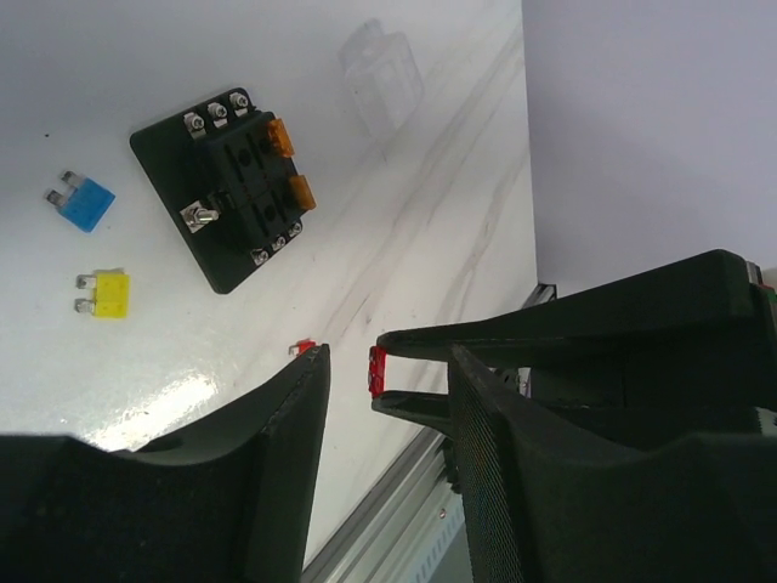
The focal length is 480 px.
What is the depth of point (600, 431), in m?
0.149
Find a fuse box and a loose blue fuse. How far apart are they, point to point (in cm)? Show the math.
Fuse box: at (225, 188), depth ~ 22.4 cm
Loose blue fuse: at (83, 203), depth ~ 18.7 cm
Offset across the image ~ 4.6 cm
Depth offset = 22.4 - 18.7 = 3.7 cm
Distance = sqrt(offset across the image**2 + depth offset**2) = sqrt(4.6**2 + 3.7**2) = 5.9 cm
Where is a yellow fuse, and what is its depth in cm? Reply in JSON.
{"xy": [103, 294], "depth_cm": 19.6}
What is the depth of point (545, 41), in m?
0.612
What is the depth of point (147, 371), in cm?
21.6
